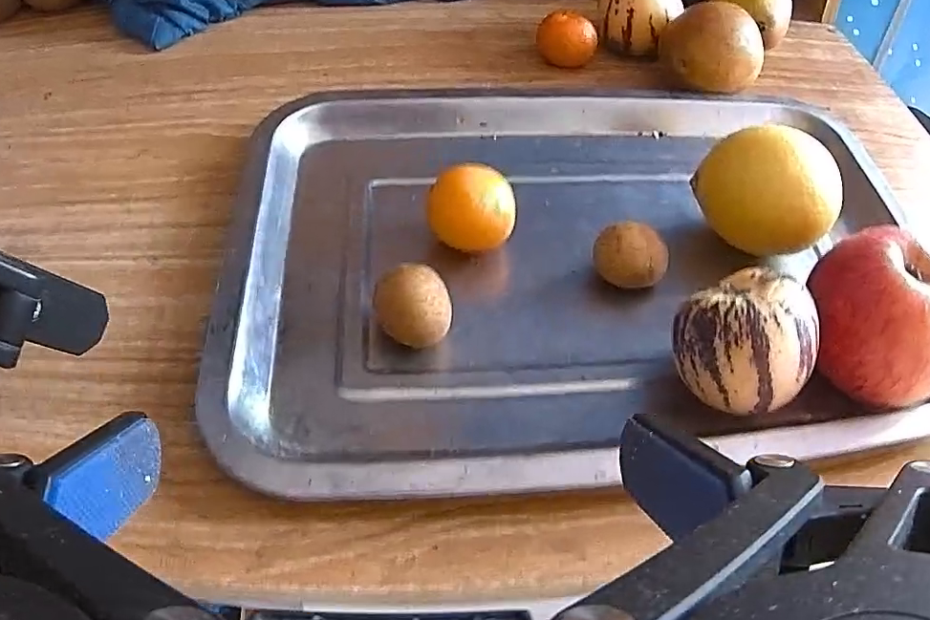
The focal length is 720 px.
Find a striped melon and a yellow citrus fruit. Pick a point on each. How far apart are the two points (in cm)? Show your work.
Striped melon: pixel (745, 336), depth ≈ 19.8 cm
Yellow citrus fruit: pixel (468, 206), depth ≈ 27.3 cm
Gap across the image ≈ 8.9 cm
Depth gap = 27.3 - 19.8 = 7.5 cm
Total distance = sqrt(gap across the image^2 + depth gap^2) = sqrt(8.9^2 + 7.5^2) = 11.6 cm
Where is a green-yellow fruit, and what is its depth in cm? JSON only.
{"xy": [766, 185], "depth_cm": 25.0}
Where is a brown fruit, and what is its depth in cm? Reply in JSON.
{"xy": [713, 47], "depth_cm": 33.0}
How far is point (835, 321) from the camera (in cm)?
21.2
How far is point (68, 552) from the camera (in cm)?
6.6
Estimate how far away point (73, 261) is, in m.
0.29
